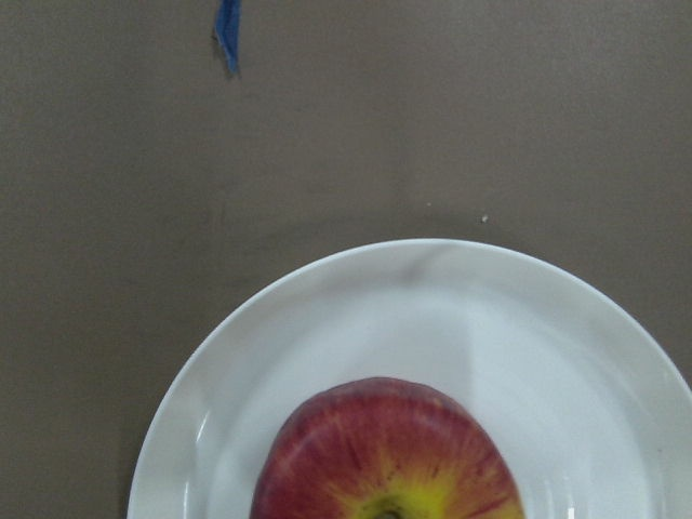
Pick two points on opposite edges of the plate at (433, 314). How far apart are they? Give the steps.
Real span ≈ 15.7 cm
Opposite edges: (175, 378), (681, 378)
Apparent span = 681 - 175 = 506 px
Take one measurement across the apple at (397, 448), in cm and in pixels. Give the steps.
Real span ≈ 5.7 cm
Opposite edges: (273, 448), (494, 448)
Apparent span = 494 - 273 = 221 px
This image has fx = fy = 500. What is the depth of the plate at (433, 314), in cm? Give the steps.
Distance = focal length * real span / apparent span = 500 * 15.7 / 506 = 15.5 cm
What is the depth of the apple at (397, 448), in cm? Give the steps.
Distance = focal length * real span / apparent span = 500 * 5.7 / 221 = 12.9 cm
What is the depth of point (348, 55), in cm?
17.9
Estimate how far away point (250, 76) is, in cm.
17.8
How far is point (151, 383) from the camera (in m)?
0.174
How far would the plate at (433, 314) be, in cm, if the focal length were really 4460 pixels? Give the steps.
Distance = focal length * real span / apparent span = 4460 * 15.7 / 506 = 138.4 cm
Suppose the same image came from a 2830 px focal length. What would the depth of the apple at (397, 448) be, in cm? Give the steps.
Distance = focal length * real span / apparent span = 2830 * 5.7 / 221 = 73.0 cm
